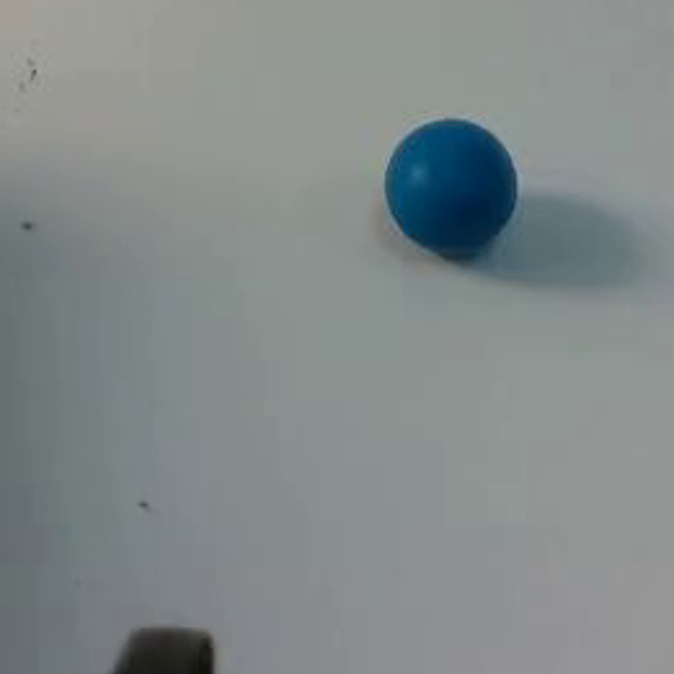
Please check if the ball's width goes beyond 4 inches. No.
How far back from the lens is the ball? Round it. 19 inches.
